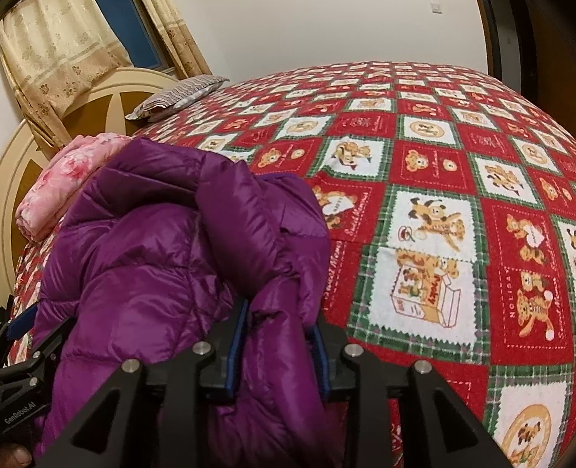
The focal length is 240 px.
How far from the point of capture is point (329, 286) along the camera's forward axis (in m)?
0.151

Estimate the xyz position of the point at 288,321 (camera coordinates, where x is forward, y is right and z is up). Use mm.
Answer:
(84, 0, -32)

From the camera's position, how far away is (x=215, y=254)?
11.4 cm

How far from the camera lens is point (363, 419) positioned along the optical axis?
4.4 centimetres

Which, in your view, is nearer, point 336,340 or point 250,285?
point 336,340

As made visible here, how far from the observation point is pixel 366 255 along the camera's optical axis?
0.526 ft

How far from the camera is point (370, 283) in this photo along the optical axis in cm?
14.5

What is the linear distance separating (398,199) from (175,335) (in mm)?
196

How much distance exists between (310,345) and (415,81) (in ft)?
2.324

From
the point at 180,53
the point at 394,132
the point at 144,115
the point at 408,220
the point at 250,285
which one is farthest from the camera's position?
the point at 180,53

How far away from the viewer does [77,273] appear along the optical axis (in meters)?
0.118

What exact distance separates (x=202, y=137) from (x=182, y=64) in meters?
1.522

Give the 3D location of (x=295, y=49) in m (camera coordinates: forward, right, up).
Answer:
(1.566, 0.091, 1.572)

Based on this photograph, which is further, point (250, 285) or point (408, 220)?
point (408, 220)

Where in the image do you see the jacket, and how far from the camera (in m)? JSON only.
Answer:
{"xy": [156, 275], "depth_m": 0.105}

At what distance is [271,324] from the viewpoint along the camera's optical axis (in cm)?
8.4

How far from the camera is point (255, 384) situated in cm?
6.8

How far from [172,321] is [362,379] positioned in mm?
82
